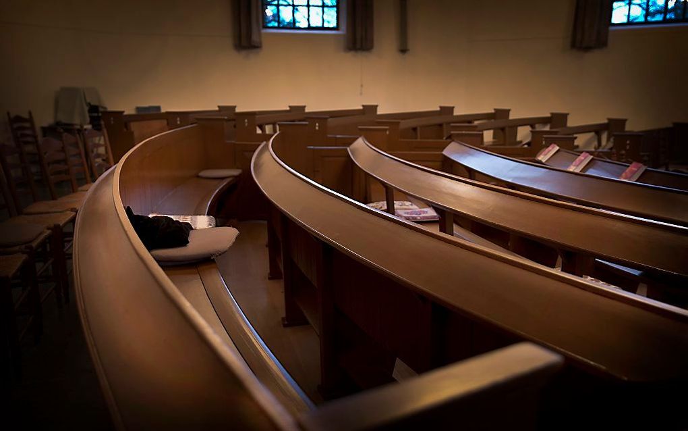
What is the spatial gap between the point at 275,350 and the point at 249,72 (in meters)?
8.85

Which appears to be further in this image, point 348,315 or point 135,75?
point 135,75

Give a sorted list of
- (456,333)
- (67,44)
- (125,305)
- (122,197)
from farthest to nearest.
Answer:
(67,44) > (122,197) > (456,333) > (125,305)

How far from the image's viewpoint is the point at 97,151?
8.66m

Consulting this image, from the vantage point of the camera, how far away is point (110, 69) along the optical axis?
31.3 feet

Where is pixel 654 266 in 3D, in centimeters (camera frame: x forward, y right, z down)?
(158, 96, 16)

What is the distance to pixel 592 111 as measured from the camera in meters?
11.3

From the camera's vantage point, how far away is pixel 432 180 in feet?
9.23

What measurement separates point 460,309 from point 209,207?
10.9 ft

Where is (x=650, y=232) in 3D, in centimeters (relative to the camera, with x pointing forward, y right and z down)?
(167, 101, 6)

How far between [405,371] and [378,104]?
9.67 meters

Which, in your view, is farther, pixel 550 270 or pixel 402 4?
pixel 402 4

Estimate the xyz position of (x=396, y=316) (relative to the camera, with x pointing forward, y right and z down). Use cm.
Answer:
(173, 18, 34)

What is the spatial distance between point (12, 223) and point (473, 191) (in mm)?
2866

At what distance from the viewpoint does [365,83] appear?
37.9 feet

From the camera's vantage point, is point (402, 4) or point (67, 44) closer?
point (67, 44)

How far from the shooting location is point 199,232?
2.62 m

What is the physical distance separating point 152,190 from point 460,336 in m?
3.14

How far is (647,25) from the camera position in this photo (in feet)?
35.4

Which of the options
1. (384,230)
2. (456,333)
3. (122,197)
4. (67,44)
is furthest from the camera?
(67,44)

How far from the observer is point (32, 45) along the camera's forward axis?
27.5ft

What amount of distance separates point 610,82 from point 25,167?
439 inches

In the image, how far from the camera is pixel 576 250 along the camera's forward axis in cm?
176
